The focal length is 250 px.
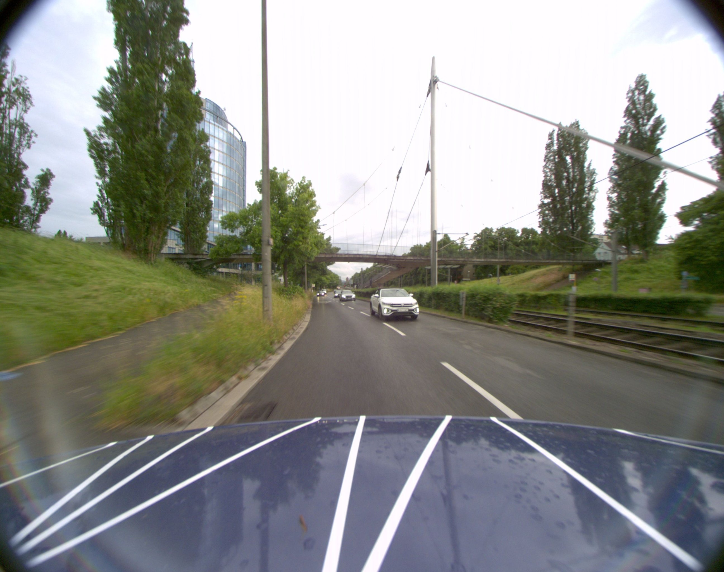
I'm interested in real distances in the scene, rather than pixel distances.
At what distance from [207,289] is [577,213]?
2409 inches

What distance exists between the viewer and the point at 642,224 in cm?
3577

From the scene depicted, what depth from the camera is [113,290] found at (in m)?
9.63

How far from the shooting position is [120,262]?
14.6 m

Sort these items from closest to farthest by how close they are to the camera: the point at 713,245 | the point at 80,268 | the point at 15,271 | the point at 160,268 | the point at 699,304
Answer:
the point at 15,271
the point at 80,268
the point at 699,304
the point at 160,268
the point at 713,245

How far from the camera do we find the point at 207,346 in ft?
14.0

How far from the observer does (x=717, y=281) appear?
24.8 metres

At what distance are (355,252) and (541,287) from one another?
3540cm

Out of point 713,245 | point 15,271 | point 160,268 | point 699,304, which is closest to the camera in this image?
point 15,271

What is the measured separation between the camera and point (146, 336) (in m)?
7.03

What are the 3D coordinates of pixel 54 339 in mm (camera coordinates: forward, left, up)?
(5175, 6284, -1021)

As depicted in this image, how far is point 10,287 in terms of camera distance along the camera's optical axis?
269 inches

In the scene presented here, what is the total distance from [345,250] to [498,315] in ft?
69.6

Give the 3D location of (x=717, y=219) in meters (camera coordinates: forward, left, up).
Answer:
(24.09, -33.61, 6.59)

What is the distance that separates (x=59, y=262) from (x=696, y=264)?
47282 millimetres

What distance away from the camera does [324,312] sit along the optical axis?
58.8 ft

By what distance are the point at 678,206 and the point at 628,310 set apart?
87.1ft

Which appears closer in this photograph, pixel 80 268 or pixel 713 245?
pixel 80 268

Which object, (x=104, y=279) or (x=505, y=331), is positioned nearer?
(x=505, y=331)

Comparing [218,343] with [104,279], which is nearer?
[218,343]

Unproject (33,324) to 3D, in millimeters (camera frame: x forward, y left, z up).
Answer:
(5640, 7318, -789)

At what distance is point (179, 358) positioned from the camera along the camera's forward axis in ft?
13.3

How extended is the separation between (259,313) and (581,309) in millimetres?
21070
